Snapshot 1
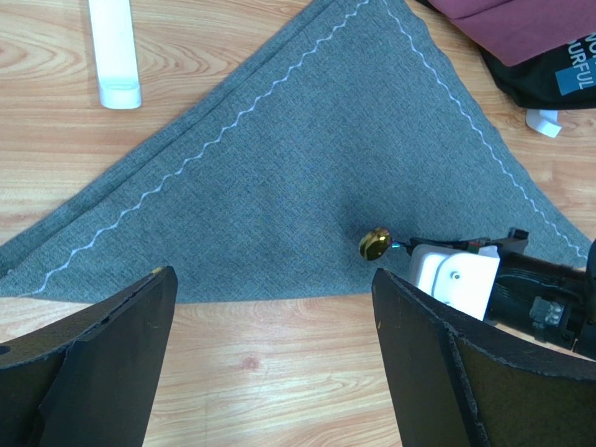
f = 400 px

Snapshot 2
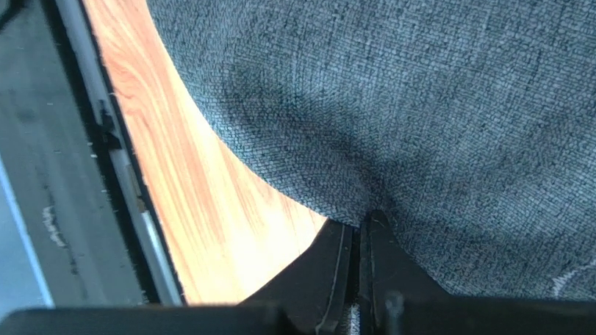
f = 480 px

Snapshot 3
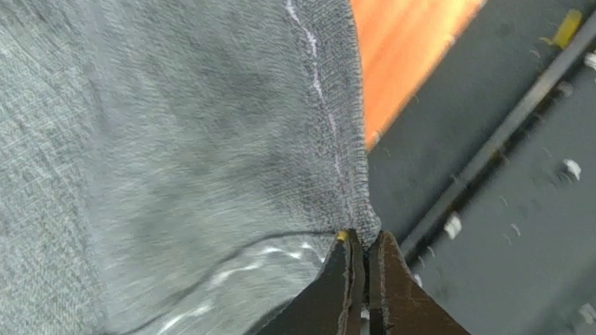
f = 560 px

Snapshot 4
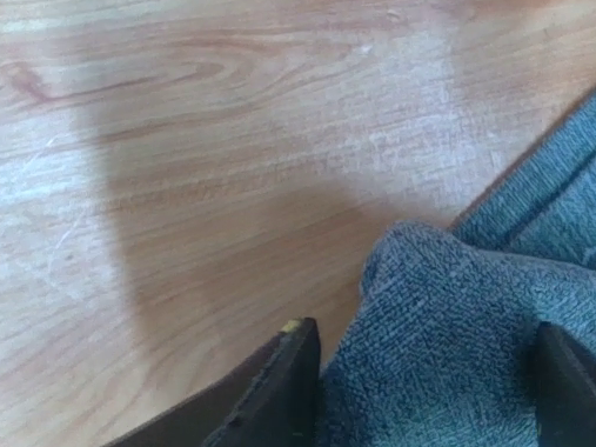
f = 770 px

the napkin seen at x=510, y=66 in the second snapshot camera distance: 10.9 centimeters.
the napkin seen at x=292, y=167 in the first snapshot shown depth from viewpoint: 37.8 centimeters.
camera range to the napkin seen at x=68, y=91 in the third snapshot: 19.2 centimeters.
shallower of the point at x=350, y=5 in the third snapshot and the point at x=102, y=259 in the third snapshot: The point at x=350, y=5 in the third snapshot.
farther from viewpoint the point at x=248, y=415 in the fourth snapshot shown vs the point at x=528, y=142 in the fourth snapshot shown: The point at x=528, y=142 in the fourth snapshot shown.
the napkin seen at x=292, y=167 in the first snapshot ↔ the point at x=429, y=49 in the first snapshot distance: 21.3 centimeters.
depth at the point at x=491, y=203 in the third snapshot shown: 19.2 centimeters.
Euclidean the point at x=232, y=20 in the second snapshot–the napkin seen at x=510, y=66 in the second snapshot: 7.5 centimeters.
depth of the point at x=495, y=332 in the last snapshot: 14.8 centimeters.
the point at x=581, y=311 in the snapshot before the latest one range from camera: 20.0 centimeters.
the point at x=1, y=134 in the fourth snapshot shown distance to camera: 16.5 centimeters.
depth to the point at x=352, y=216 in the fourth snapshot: 17.9 centimeters.
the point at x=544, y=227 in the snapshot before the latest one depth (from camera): 19.2 centimeters.
